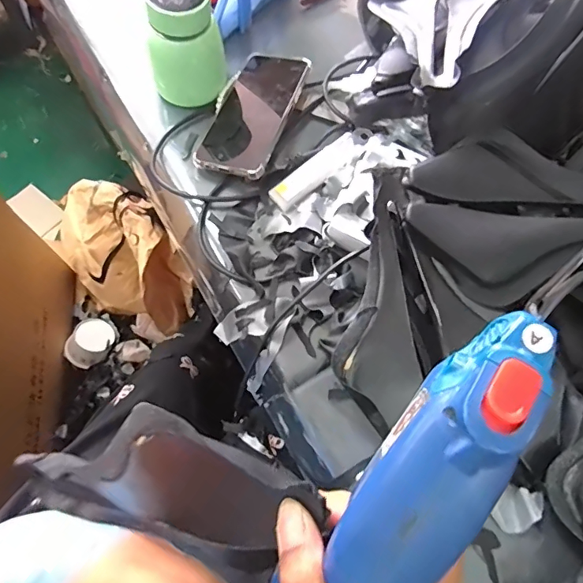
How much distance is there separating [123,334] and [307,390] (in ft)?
2.914

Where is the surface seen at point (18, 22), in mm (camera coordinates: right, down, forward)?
(-1026, -1010, 1556)

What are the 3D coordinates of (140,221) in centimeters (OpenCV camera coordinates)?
(-32.4, -15.1, 93.6)

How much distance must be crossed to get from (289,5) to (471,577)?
0.659 meters

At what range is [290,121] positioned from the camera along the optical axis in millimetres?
491

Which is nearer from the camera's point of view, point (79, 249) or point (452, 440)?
point (452, 440)

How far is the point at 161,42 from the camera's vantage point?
17.02 inches

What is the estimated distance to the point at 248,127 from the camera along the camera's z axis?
57.0 cm

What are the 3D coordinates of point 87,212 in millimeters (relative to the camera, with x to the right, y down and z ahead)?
(-517, -200, 1099)

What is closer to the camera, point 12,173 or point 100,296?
point 100,296

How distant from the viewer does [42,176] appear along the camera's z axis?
1482mm

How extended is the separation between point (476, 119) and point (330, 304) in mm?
220

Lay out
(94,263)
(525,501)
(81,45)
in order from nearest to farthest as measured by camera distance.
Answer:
(525,501) → (81,45) → (94,263)

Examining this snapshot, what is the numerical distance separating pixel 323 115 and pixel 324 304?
222 millimetres

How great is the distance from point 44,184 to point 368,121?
139.3 cm

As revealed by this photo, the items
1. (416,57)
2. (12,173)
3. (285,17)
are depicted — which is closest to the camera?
(416,57)

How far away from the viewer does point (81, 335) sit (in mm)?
1129

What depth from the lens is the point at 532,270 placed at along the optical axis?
0.373 metres

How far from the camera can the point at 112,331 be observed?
1168mm

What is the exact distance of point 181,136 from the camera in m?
0.480

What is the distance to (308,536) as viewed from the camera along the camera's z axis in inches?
8.06

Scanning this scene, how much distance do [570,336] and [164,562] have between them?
0.395m

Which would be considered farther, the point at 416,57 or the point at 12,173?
the point at 12,173
